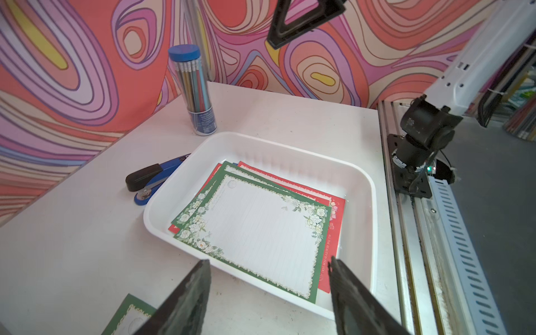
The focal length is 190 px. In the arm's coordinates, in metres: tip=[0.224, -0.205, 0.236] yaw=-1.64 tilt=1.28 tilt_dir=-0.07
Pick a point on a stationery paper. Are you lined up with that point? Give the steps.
Stationery paper: at (257, 226)
Spot straight below the gripper: (270, 334)
Gap right in the picture ≈ -0.022 m
Gap up in the picture ≈ 0.147 m
Picture right, in the arm's axes = (cos(yaw), sin(yaw)) = (cos(-1.64), sin(-1.64)) = (-0.069, -0.998)
Picture up, in the arm's axes = (-sin(yaw), cos(yaw)) = (0.998, -0.069)
Move = gap right × picture right + gap up × picture up = -0.022 × (-0.069, -0.998) + 0.147 × (0.998, -0.069) = (0.148, 0.012) m
Goal = tip + move = (0.224, -0.205) + (0.148, 0.012) = (0.372, -0.193) m
Length of the move = √(0.148² + 0.012²) = 0.148 m
Lined up (within 0.02 m)? 0.148 ≥ 0.02, so no
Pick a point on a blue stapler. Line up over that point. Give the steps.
Blue stapler: at (144, 180)
Spot straight below the gripper: (270, 334)
Gap right in the picture ≈ -0.246 m
Gap up in the picture ≈ 0.212 m
Picture right, in the arm's axes = (cos(yaw), sin(yaw)) = (cos(-1.64), sin(-1.64)) = (-0.069, -0.998)
Picture up, in the arm's axes = (-sin(yaw), cos(yaw)) = (0.998, -0.069)
Move = gap right × picture right + gap up × picture up = -0.246 × (-0.069, -0.998) + 0.212 × (0.998, -0.069) = (0.229, 0.231) m
Goal = tip + move = (0.224, -0.205) + (0.229, 0.231) = (0.453, 0.026) m
Length of the move = √(0.229² + 0.231²) = 0.325 m
Lined up before moving (within 0.02 m)? 0.325 ≥ 0.02, so no
